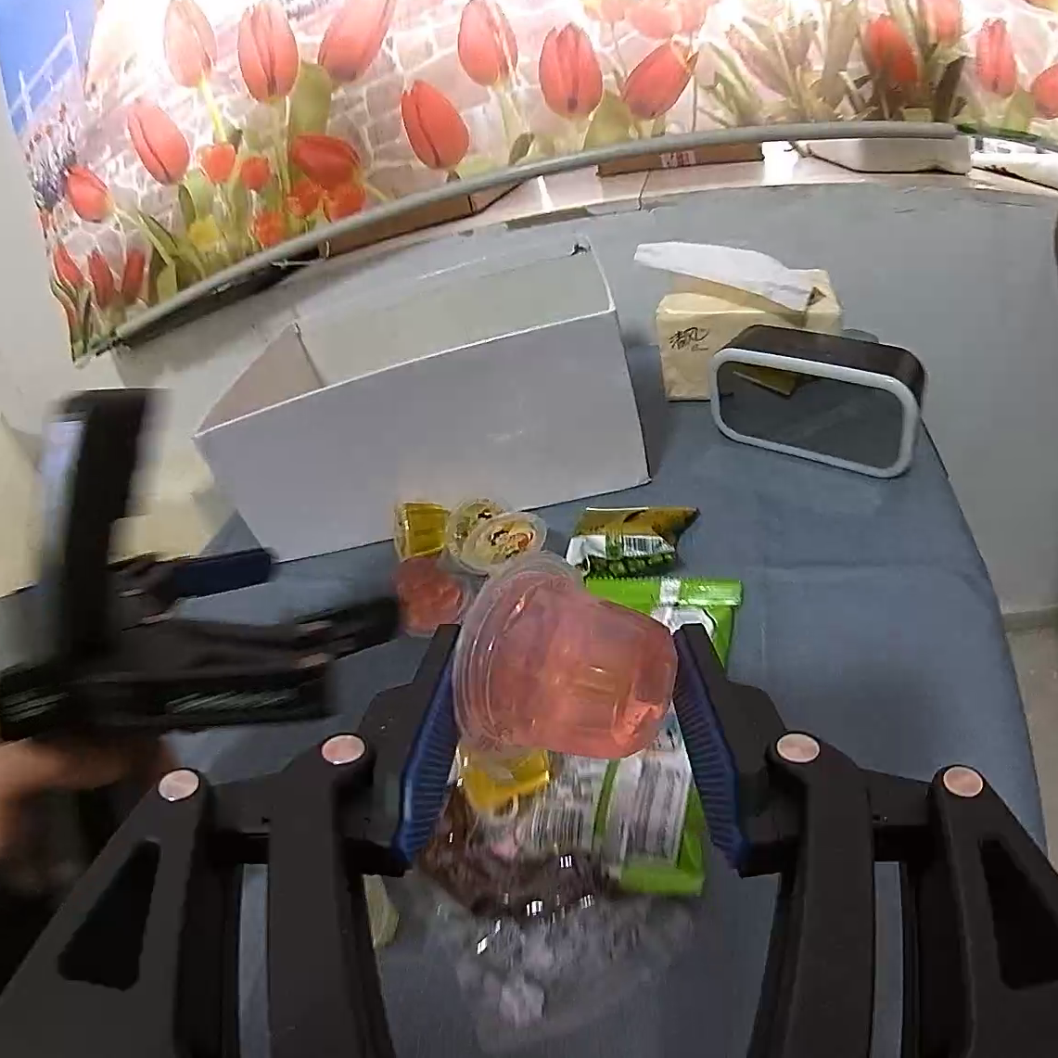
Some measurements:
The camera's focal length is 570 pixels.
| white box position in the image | (x=428, y=410) |
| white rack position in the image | Not in view. |
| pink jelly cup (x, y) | (x=567, y=669) |
